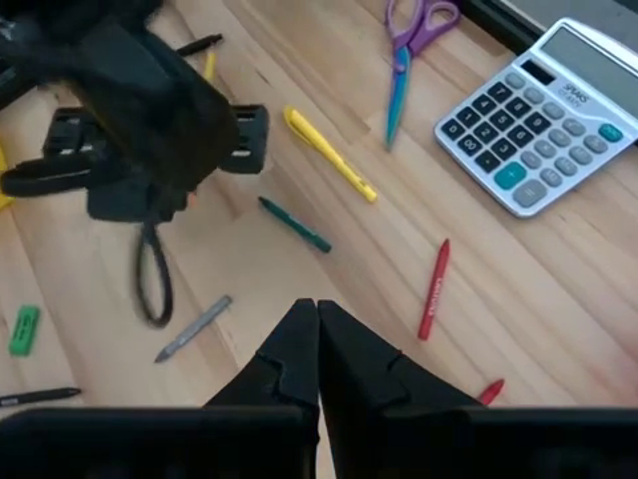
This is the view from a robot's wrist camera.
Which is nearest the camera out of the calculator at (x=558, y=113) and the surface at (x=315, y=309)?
the surface at (x=315, y=309)
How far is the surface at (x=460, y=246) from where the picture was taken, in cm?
37.9 centimetres
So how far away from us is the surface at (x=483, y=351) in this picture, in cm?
34.8 centimetres
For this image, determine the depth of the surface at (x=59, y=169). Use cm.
26.5 centimetres
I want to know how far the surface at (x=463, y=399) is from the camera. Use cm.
6.3 centimetres
